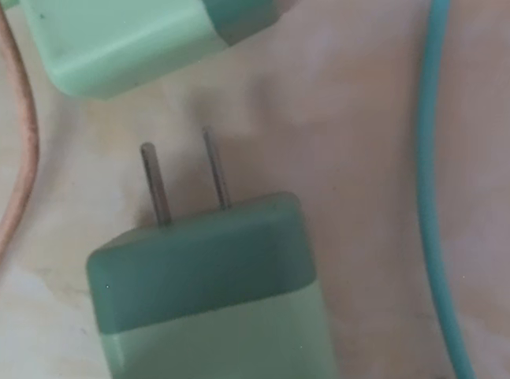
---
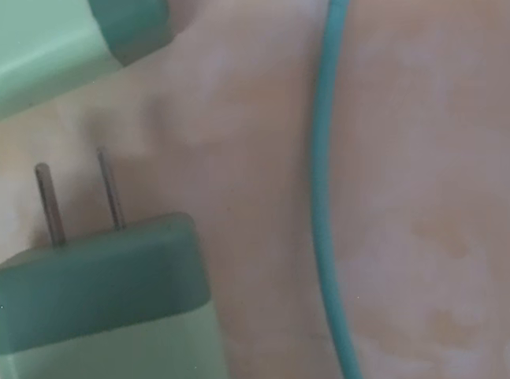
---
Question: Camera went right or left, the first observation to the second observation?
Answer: right

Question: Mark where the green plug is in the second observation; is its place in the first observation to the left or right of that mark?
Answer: right

